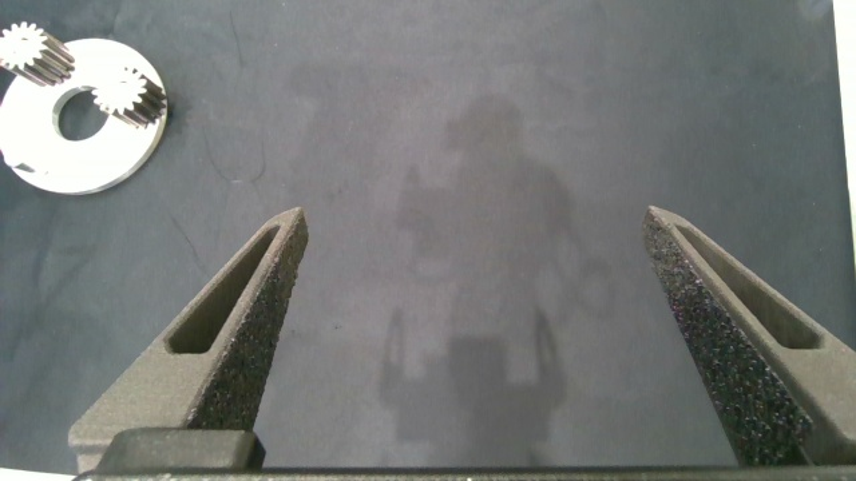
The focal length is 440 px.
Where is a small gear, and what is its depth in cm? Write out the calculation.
Position in the image: (36, 59)
Edge pixels: (24, 76), (46, 33)
Size in pixels = √((46 − 24)² + (76 − 33)²) = 48 px
Physical size ≈ 3.9 cm
Distance = focal length × physical size / size in pixels = 440 × 3.9 / 48 = 35.8 cm
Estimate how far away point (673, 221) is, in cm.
11.3
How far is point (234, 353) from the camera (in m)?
0.080
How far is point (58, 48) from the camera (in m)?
0.363
